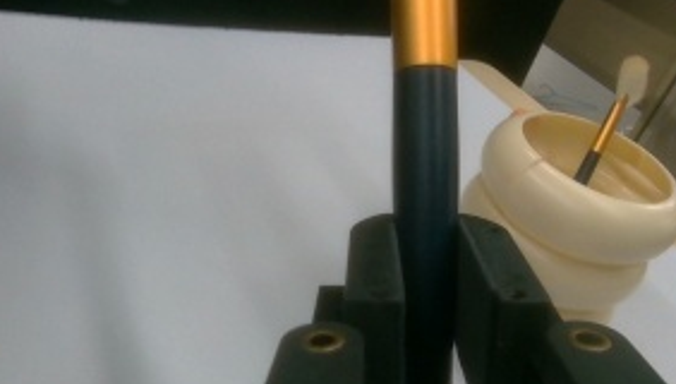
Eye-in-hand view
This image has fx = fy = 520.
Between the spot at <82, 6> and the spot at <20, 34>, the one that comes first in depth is the spot at <20, 34>.
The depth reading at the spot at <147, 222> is 28.7 cm.
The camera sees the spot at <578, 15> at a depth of 170.5 cm.
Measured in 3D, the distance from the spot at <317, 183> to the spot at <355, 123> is 9.5 cm.
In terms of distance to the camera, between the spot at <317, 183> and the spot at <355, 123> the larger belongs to the spot at <355, 123>.
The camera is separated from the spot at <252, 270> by 27.6 cm.
